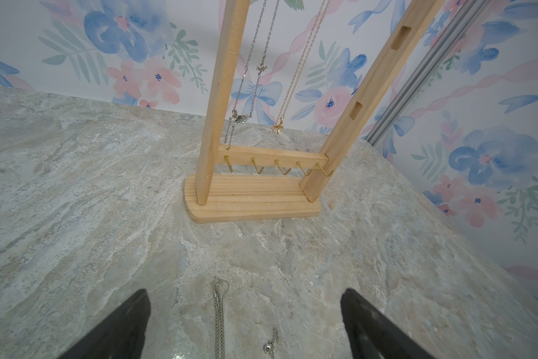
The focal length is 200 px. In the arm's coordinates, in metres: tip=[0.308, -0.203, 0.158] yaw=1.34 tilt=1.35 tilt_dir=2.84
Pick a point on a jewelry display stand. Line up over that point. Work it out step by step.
Jewelry display stand: pixel (222, 197)
Where the gripper would land: below the picture
Gap right in the picture ≈ -0.001 m
Gap up in the picture ≈ 0.190 m
Picture right, in the arm's axes = (cos(yaw), sin(yaw)) = (cos(1.34), sin(1.34)) = (0.229, 0.973)
Picture up, in the arm's axes = (-sin(yaw), cos(yaw)) = (-0.973, 0.229)
Move = gap right × picture right + gap up × picture up = -0.001 × (0.229, 0.973) + 0.190 × (-0.973, 0.229) = (-0.185, 0.043) m
Target = tip + move = (0.308, -0.203) + (-0.185, 0.043) = (0.123, -0.160) m
Distance to move = √((-0.185)² + 0.043²) = 0.190 m
Already lined up (within 0.02 m)? 0.190 ≥ 0.02, so no
